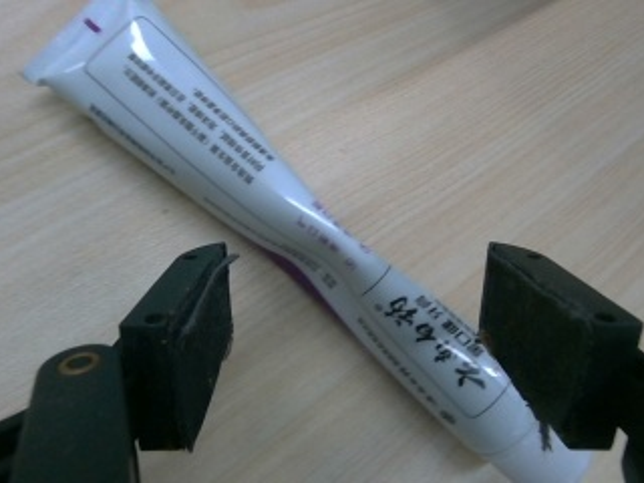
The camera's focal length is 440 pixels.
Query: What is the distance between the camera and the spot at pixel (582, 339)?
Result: 67 mm
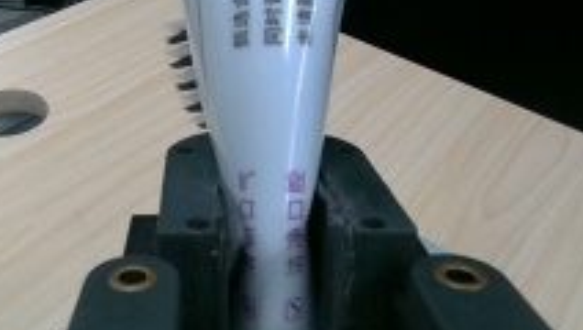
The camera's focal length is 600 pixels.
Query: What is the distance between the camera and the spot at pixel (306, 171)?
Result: 90 mm
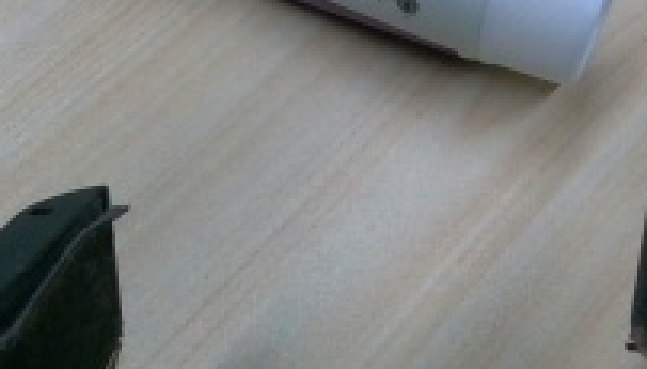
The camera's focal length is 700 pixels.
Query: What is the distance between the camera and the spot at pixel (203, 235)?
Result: 138 mm
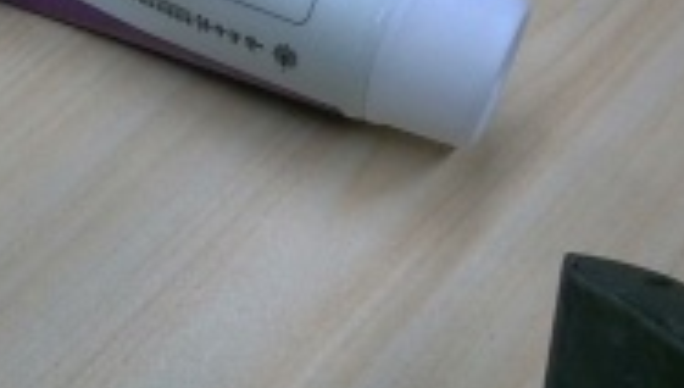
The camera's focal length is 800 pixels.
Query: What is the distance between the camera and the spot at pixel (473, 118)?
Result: 136 mm
